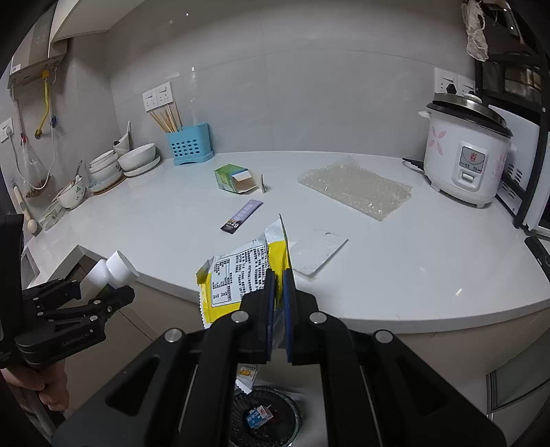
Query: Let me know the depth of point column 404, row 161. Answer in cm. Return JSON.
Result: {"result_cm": 55.9}
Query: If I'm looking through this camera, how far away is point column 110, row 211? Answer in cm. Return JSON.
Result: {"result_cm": 47.7}
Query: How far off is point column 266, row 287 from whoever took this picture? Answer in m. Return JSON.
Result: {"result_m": 0.105}
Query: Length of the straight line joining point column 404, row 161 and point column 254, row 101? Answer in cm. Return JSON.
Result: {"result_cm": 50.6}
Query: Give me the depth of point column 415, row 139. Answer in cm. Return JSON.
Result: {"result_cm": 52.1}
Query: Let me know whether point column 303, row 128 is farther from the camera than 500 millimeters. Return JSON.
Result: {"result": true}
